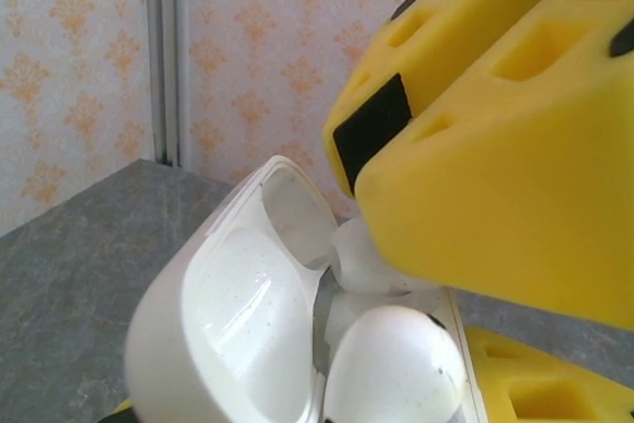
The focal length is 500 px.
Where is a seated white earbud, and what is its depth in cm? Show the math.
Position in the image: (397, 375)
Edge pixels: (325, 388), (466, 388)
Size in the image = 466 − 325 = 141 px
Actual size ≈ 1.9 cm
Distance = focal length × actual size ÷ size in the image = 500 × 1.9 ÷ 141 = 6.7 cm
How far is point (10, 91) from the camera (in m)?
0.502
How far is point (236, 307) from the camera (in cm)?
6.7
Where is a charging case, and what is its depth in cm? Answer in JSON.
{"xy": [227, 383], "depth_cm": 5.9}
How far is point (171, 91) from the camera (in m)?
0.712
